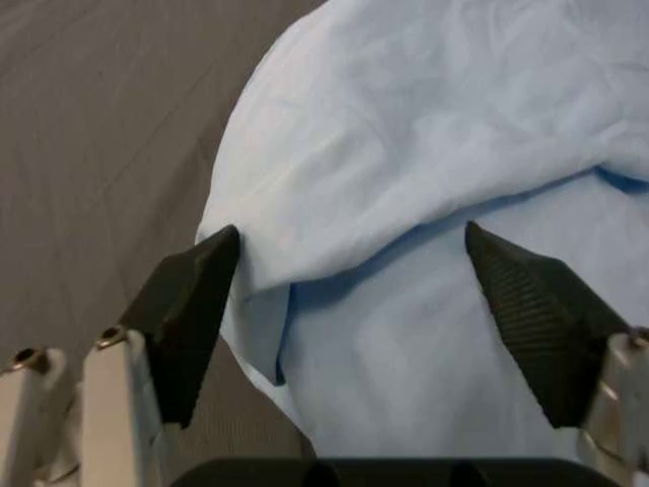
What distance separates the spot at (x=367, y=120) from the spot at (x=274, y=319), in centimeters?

8.1 cm

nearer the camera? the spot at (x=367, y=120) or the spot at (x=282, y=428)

The spot at (x=367, y=120)

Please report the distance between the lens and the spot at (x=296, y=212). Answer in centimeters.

14.5 cm

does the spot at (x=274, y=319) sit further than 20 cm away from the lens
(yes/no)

No

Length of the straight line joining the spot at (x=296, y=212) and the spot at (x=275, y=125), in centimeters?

4.2 cm

